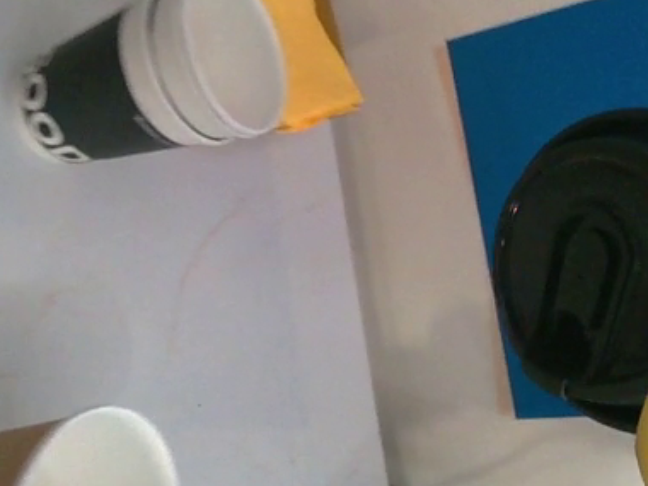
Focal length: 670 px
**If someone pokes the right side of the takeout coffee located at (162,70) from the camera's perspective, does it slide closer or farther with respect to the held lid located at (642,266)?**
farther

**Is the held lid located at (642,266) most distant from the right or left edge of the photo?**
left

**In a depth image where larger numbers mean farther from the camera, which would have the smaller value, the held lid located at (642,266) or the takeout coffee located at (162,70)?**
the held lid

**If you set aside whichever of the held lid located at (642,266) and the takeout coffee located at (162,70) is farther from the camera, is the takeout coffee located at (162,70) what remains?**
no

